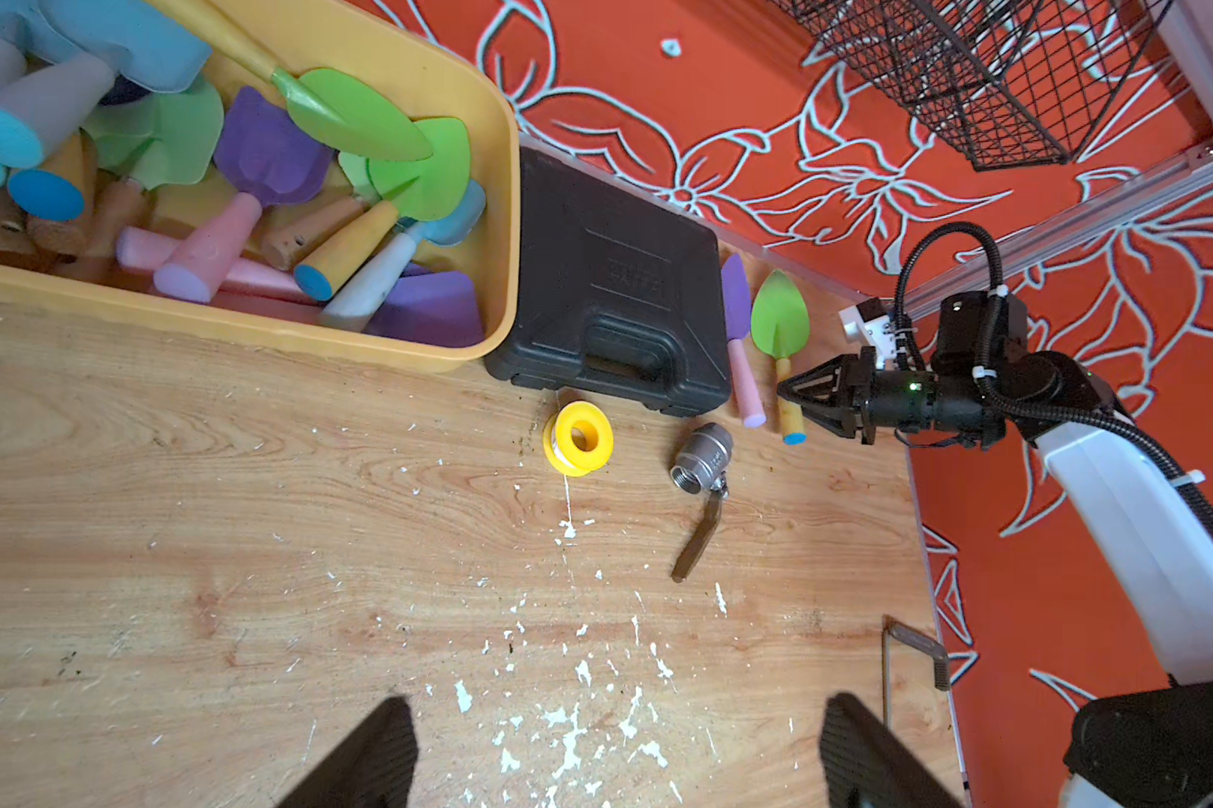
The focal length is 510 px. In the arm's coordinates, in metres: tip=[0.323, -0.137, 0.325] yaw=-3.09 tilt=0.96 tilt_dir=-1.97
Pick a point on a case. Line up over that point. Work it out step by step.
Case: at (611, 256)
Spot straight below the gripper: (373, 662)
Offset right in the image ≈ 0.137 m
Offset up in the image ≈ 0.312 m
Image right, in the arm's axes = (cos(yaw), sin(yaw)) = (cos(-3.09), sin(-3.09)) = (-0.999, -0.052)
Image up, in the arm's axes = (-sin(yaw), cos(yaw)) = (0.052, -0.999)
Move = offset right × image right + offset up × image up = 0.137 × (-0.999, -0.052) + 0.312 × (0.052, -0.999) = (-0.121, -0.319) m
Goal = tip + move = (0.323, -0.137) + (-0.121, -0.319) = (0.202, -0.456) m
Length of the move = √((-0.121)² + (-0.319)²) = 0.341 m
Lined up to begin with (within 0.02 m)? 0.341 ≥ 0.02, so no
